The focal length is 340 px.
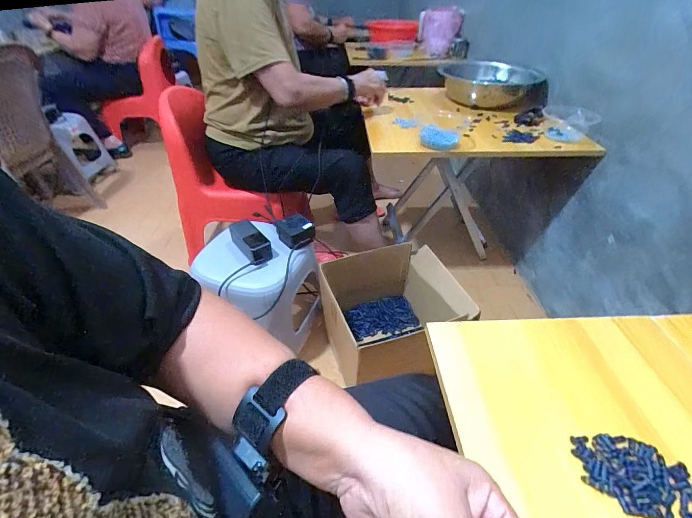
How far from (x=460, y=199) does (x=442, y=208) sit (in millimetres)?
67

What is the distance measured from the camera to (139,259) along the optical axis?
25.4 centimetres

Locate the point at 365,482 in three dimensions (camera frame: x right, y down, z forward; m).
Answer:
(0.011, 0.131, 0.197)

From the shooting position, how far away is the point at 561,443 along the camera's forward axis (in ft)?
1.054

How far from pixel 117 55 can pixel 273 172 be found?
1499mm

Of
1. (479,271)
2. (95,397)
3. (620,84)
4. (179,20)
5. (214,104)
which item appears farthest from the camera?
(179,20)

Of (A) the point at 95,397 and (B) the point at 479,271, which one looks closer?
(A) the point at 95,397

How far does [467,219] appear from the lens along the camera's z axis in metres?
1.237

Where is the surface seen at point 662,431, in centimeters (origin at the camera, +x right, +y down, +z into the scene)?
(30.9, 16.8, 32.8)

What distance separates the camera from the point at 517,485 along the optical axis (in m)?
0.301

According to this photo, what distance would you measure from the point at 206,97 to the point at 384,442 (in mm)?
1092

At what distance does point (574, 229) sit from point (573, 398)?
0.812 metres

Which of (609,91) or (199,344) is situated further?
(609,91)

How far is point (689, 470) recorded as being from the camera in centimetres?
30.3

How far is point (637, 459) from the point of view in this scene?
0.308m

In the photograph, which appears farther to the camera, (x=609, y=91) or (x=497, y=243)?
(x=497, y=243)

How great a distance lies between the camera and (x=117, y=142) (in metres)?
1.927

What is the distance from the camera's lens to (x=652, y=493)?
0.289 metres

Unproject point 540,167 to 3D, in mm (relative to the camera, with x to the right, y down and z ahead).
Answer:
(613, -289, 1062)

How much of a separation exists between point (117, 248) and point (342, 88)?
2.967ft

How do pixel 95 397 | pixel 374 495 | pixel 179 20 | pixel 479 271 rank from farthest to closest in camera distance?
pixel 179 20, pixel 479 271, pixel 95 397, pixel 374 495

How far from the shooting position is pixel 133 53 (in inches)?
72.82

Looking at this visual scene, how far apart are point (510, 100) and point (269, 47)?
75.7 centimetres
